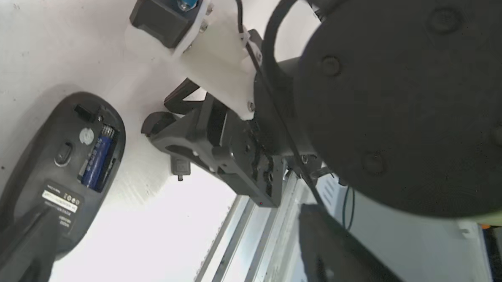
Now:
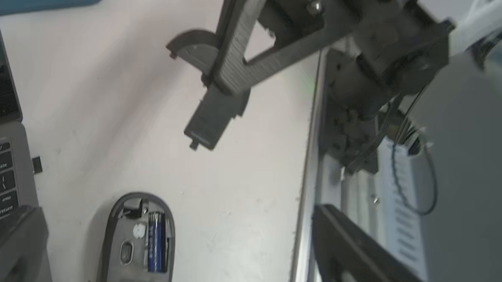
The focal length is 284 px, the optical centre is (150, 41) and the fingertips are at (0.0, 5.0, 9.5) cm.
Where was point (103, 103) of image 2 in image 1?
out of view
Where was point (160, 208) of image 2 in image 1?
[117, 124]
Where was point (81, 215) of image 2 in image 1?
[19, 92]
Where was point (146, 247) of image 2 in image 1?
[87, 157]
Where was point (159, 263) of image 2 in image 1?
[94, 180]
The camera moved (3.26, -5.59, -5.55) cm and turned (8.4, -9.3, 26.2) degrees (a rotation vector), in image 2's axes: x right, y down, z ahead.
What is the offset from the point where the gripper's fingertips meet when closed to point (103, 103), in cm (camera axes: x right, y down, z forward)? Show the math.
Same point in image 1: out of view, so can't triangulate
Depth by eye ≈ 33.1 cm
Right of the camera ≈ -5.5 cm
Down from the camera ≈ 6.7 cm
From the fingertips = (right, down, depth) - fingertips = (-5.5, 6.7, 33.1) - (0.0, 5.0, 9.5) = (-5.5, 1.7, 23.6) cm
Between the fingers? no
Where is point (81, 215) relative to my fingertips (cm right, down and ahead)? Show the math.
Same point in image 1: (19, 92)
Lens distortion: small, but non-square pixels can throw off triangulation
Depth by eye ≈ 25.4 cm
Right of the camera ≈ -6.3 cm
Down from the camera ≈ 14.6 cm
From the fingertips = (right, down, depth) - fingertips = (-6.3, 14.6, 25.4) - (0.0, 5.0, 9.5) = (-6.3, 9.6, 15.9) cm
Between the fingers? no
